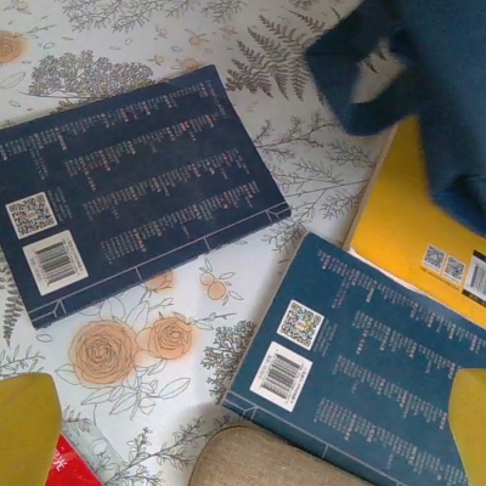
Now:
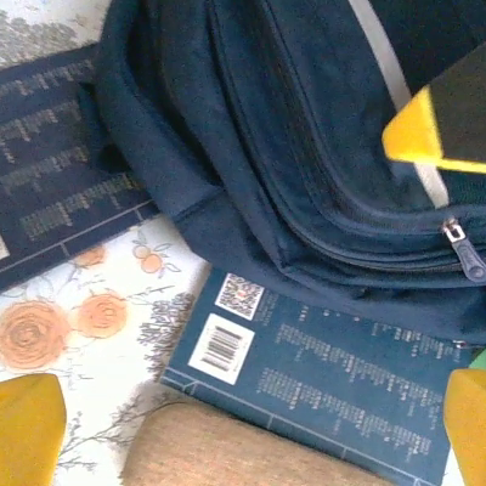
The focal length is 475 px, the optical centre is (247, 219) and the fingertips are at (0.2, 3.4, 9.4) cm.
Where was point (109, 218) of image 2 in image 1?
[180, 245]
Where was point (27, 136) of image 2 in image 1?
[108, 166]
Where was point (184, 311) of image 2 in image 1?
[245, 338]
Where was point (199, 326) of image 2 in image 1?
[260, 353]
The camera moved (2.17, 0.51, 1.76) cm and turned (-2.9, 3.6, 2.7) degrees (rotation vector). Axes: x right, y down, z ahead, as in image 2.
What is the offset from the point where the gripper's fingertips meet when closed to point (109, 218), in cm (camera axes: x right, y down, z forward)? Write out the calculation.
Same point in image 1: (180, 245)
Lens distortion: small
With the camera's turn undone = (180, 245) rotated by (2.9, -3.6, -2.7) degrees = (150, 225)
Shift in x = 150 - 109 = 41 px
Pixels from centre = 150 - 247 = -97 px
Depth = (focal length × move right - pixels from centre × move ahead) / shift = (475 × 2.17 - (-97) × 1.76) / 41 = (1030.75 - (-170.72)) / 41 = 1201.47 / 41 = 29.3 cm
Right of the camera = (x - centre x) × depth / focal length = (109 - 247) × 29.3 / 475 = -8.5 cm
Down from the camera = (y - centre y) × depth / focal length = (218 - 219) × 29.3 / 475 = -0.1 cm
From the fingertips = (right, down, depth) - fingertips = (-8.5, -0.1, 29.3) - (0.2, 3.4, 9.4) = (-8.7, -3.5, 19.9) cm
Is that point where the fingertips would close? no
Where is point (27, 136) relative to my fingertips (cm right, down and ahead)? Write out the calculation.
Same point in image 1: (108, 166)
Lens distortion: small
With the camera's turn undone = (108, 166) rotated by (2.9, -3.6, -2.7) degrees = (71, 148)
Shift in x = 71 - 27 = 44 px
Pixels from centre = 71 - 247 = -176 px
Depth = (focal length × move right - pixels from centre × move ahead) / shift = (475 × 2.17 - (-176) × 1.76) / 44 = (1030.75 - (-309.76)) / 44 = 1340.51 / 44 = 30.5 cm
Right of the camera = (x - centre x) × depth / focal length = (27 - 247) × 30.5 / 475 = -14.1 cm
Down from the camera = (y - centre y) × depth / focal length = (136 - 219) × 30.5 / 475 = -5.3 cm
From the fingertips = (right, down, depth) - fingertips = (-14.1, -5.3, 30.5) - (0.2, 3.4, 9.4) = (-14.3, -8.7, 21.1) cm
Is that point where the fingertips would close? no
